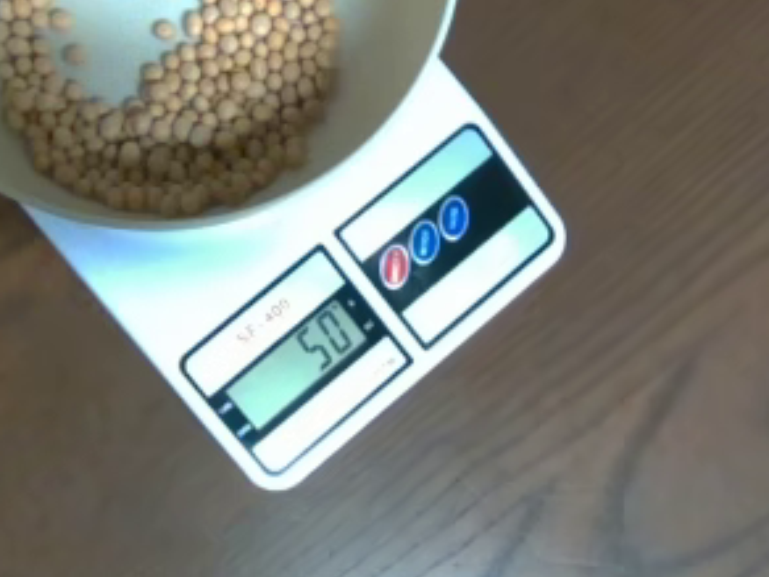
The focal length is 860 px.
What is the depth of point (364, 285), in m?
0.312
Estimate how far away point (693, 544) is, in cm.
33.5
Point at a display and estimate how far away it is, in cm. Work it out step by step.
Location: (325, 341)
Edge pixels: (244, 411), (352, 318)
Apparent span = √((352 − 244)² + (411 − 318)²) = 143 px
Actual span ≈ 5.1 cm
Distance from the camera = focal length × actual span / apparent span = 860 × 5.1 / 143 = 30.7 cm
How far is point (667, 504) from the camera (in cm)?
33.5
